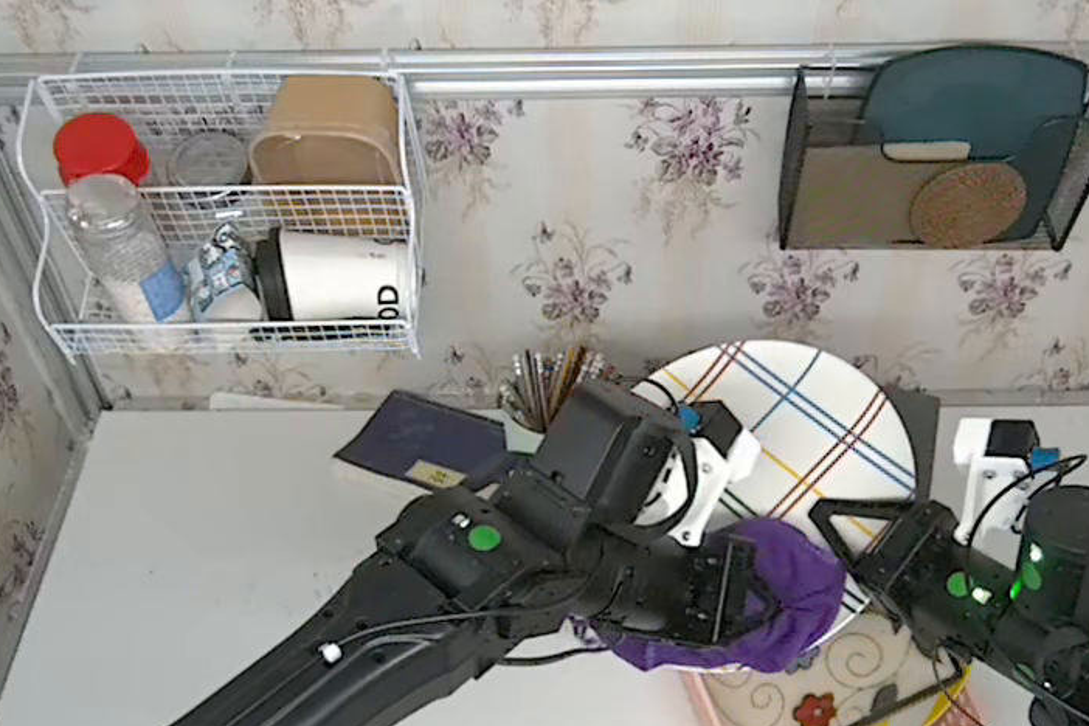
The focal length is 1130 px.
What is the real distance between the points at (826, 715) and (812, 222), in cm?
43.2
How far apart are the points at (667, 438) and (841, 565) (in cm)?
18.7
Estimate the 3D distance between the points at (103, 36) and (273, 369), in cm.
37.5
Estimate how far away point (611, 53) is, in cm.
97.9
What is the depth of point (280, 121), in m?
0.91
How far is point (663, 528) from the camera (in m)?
0.63
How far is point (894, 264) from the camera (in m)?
1.16
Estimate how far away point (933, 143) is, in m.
0.95
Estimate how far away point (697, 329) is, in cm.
121.2
